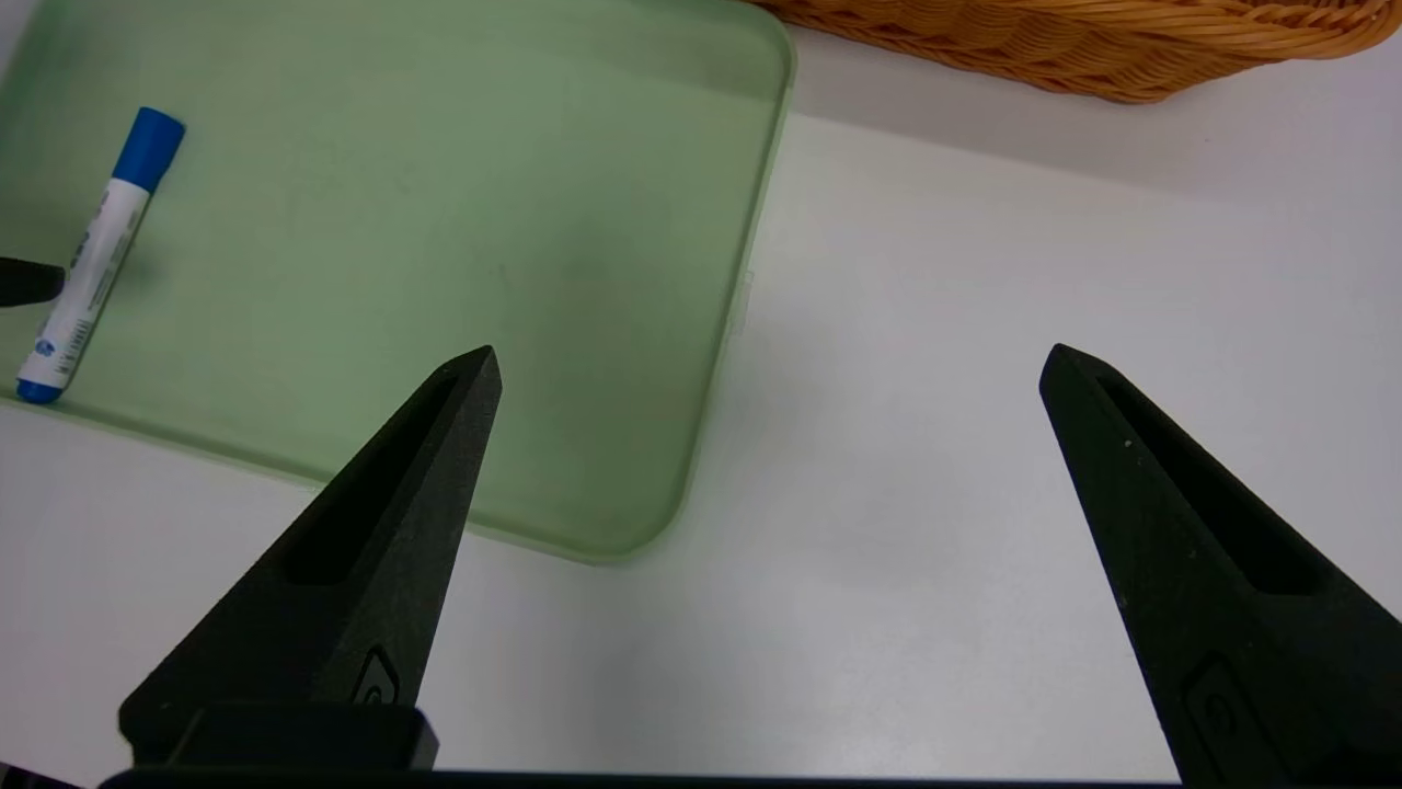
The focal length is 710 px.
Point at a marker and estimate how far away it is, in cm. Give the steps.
Position in the image: (88, 264)
Endpoints: (33, 402), (165, 115)
Span in pixels = sqrt((165 - 33)**2 + (402 - 115)**2) = 316 px
Actual span ~ 14.6 cm
Distance = focal length * actual span / span in pixels = 710 * 14.6 / 316 = 32.8 cm
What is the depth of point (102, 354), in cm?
32.8
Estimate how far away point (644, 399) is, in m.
0.314
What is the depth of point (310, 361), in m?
0.323
